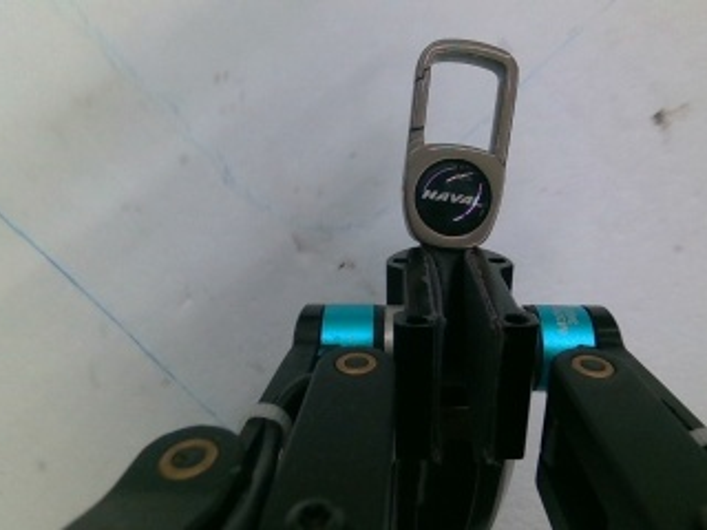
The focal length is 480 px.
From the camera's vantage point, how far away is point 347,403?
0.066 meters

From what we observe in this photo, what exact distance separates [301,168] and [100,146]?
5.8 cm

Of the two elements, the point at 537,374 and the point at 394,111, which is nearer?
the point at 537,374

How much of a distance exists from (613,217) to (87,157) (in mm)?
164

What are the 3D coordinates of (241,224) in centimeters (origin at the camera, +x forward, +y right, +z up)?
(14.7, -3.3, 1.2)

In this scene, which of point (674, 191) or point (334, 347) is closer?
point (334, 347)

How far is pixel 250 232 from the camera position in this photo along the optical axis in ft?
0.484

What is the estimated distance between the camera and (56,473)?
148 mm

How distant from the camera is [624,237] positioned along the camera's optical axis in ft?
0.500

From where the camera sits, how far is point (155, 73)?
0.145m

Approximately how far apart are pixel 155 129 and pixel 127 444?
94 mm

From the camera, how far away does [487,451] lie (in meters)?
0.079

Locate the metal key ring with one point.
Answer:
(458, 142)

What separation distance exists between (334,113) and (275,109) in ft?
0.059

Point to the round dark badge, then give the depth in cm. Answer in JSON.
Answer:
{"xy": [454, 199], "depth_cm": 9.1}

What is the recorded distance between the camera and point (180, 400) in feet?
0.488

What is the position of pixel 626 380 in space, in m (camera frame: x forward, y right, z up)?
(0.068, 0.041, -0.017)

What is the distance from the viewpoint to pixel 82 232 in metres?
0.146
